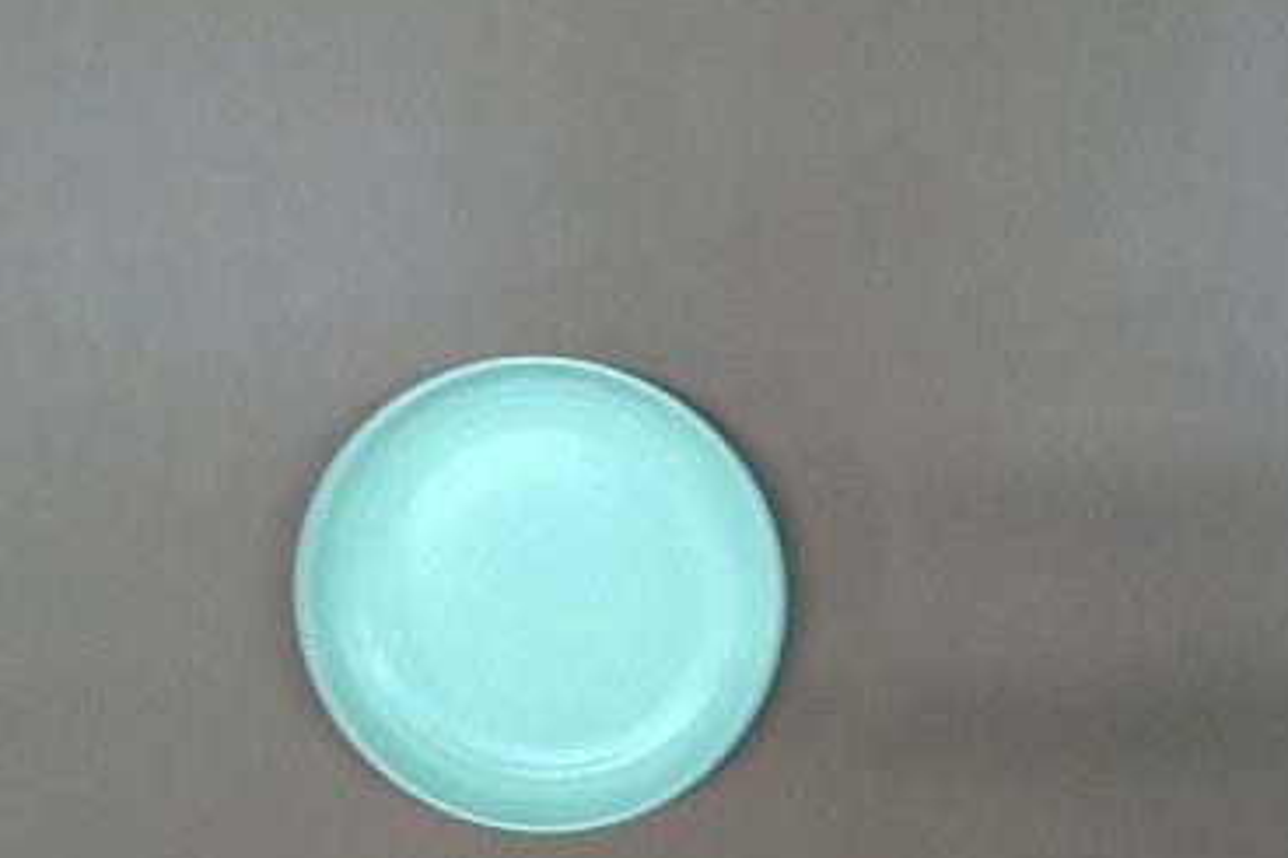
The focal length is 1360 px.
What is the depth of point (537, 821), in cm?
58.0
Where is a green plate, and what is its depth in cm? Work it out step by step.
Position in the image: (540, 565)
Opposite edges: (295, 595), (785, 595)
Span in the image = 785 - 295 = 490 px
True span: about 20.3 cm
Depth = focal length * true span / span in the image = 1360 * 20.3 / 490 = 56.3 cm
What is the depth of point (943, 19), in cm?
54.3
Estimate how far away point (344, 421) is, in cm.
57.2
